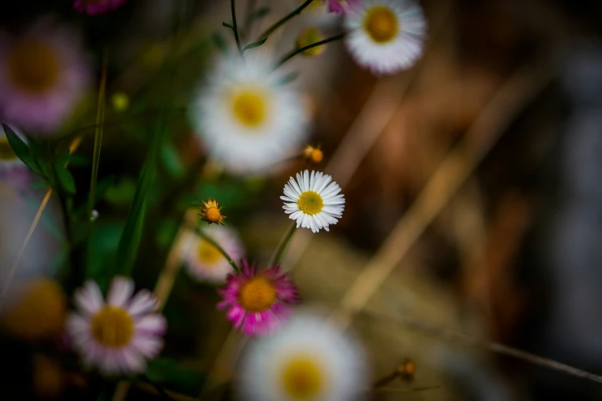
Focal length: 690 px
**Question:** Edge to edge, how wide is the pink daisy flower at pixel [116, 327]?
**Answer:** ~1.7 centimeters

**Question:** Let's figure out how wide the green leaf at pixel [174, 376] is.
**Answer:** ~0.6 centimeters

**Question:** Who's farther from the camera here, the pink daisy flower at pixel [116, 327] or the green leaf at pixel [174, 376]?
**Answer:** the green leaf

